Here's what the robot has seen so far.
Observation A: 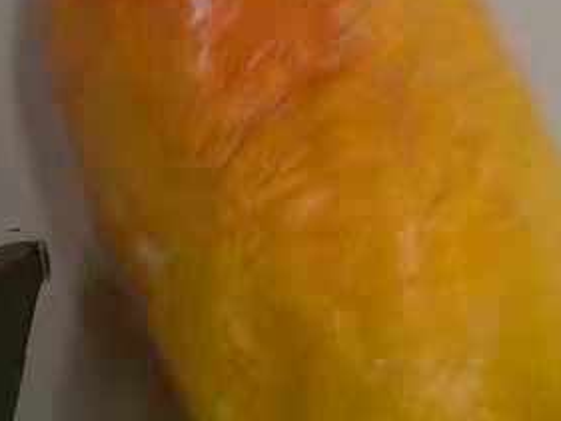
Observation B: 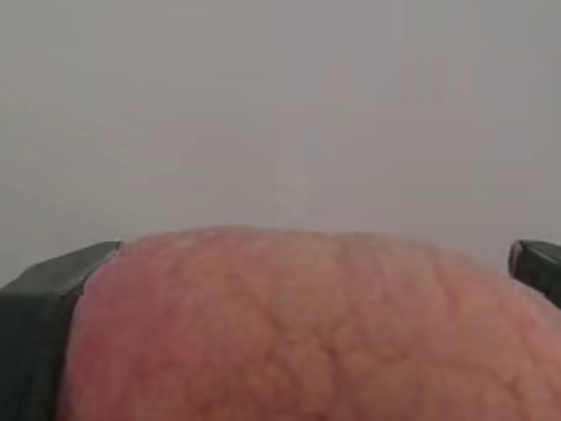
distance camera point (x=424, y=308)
6.6 centimeters

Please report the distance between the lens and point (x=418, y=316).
6.5 centimeters

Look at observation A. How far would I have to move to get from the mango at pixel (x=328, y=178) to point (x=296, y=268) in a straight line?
0.9 centimeters

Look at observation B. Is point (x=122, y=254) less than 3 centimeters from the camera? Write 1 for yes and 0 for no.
0

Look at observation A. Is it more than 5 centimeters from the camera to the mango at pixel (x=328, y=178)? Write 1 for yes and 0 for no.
1

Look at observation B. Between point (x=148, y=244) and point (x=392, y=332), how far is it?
2.5 centimeters

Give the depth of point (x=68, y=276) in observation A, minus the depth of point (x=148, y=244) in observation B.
3.4 centimeters

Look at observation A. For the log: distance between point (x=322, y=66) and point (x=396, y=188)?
1.4 centimeters

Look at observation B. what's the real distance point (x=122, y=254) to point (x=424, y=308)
2.9 centimeters

